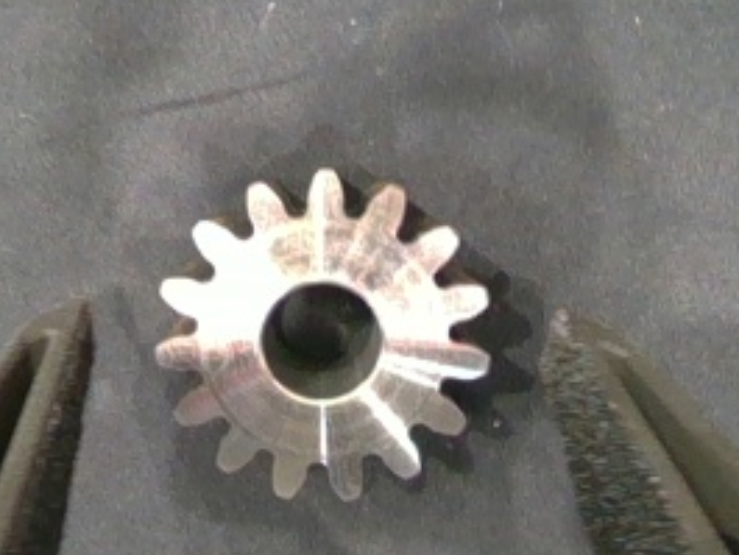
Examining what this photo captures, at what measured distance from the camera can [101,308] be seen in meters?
0.136

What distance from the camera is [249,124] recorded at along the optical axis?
0.437ft

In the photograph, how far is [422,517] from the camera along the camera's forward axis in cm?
14.4

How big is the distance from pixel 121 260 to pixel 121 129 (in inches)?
0.76

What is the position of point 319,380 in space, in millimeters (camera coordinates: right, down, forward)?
(-7, 14, 120)

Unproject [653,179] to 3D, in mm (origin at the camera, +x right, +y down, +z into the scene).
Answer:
(40, -14, 139)

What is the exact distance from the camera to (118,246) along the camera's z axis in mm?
135

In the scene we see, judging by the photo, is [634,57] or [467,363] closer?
[467,363]

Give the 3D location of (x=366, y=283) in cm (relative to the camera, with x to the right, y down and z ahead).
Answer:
(-0.1, 0.1, 11.1)

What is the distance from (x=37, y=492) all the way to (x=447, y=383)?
0.070m

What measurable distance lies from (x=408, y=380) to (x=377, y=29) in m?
0.052

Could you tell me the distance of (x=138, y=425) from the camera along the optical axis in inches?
5.46

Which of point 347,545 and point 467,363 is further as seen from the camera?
point 347,545

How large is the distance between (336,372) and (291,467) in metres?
0.015

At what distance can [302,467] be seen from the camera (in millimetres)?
114

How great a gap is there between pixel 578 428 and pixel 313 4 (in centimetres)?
6.9

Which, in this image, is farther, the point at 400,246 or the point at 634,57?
the point at 634,57

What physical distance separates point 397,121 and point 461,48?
0.013 metres

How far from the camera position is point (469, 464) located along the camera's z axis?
14.3 centimetres

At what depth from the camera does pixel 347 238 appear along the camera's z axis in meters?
0.111

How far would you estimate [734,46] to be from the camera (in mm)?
137
